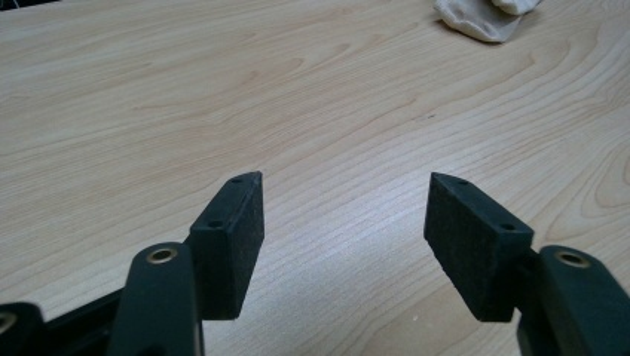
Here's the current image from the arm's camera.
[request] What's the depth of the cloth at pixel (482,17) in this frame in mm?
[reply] 302 mm
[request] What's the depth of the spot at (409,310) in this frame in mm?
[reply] 152 mm
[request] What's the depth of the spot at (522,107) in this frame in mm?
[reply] 242 mm
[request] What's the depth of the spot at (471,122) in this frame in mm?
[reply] 232 mm
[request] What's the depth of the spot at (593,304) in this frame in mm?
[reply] 52 mm
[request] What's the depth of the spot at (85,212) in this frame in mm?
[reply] 184 mm
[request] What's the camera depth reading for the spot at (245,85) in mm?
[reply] 260 mm
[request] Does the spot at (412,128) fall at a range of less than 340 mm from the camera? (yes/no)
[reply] Yes
